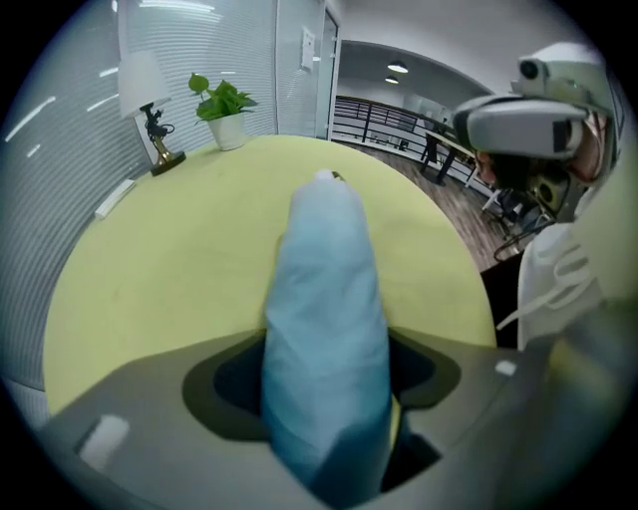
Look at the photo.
**Question:** Between the spot at (209, 231) and the spot at (268, 215), how far is it?
1) 3.2 cm
2) 7.6 cm
3) 11.8 cm
4) 5.0 cm
**Answer:** 2) 7.6 cm

**Question:** What is the distance between the camera and the spot at (190, 305)?
1) 20.4 cm
2) 10.7 cm
3) 38.9 cm
**Answer:** 2) 10.7 cm

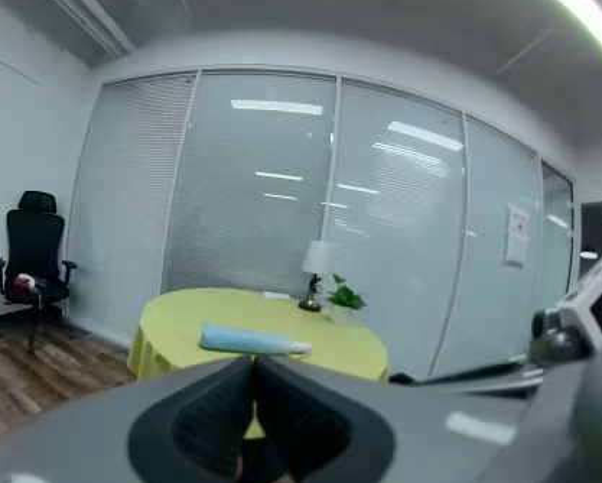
**Question:** Between the spot at (169, 198) and the spot at (365, 258), how far is it?
1) 142.8 cm
2) 66.1 cm
**Answer:** 1) 142.8 cm

**Question:** What is the distance between the camera and the umbrella at (253, 340)?
1) 88.6 cm
2) 23.2 cm
3) 36.3 cm
4) 56.7 cm
**Answer:** 4) 56.7 cm

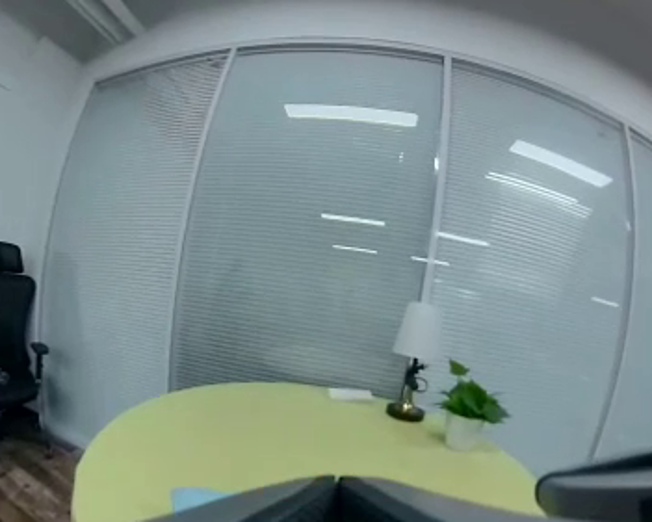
**Question:** Between the spot at (402, 242) and the spot at (216, 169), how far is it?
1) 89.9 cm
2) 326.1 cm
3) 171.2 cm
**Answer:** 1) 89.9 cm

**Question:** What is the distance between the camera and the spot at (151, 404)?
1) 59.3 cm
2) 93.1 cm
**Answer:** 1) 59.3 cm

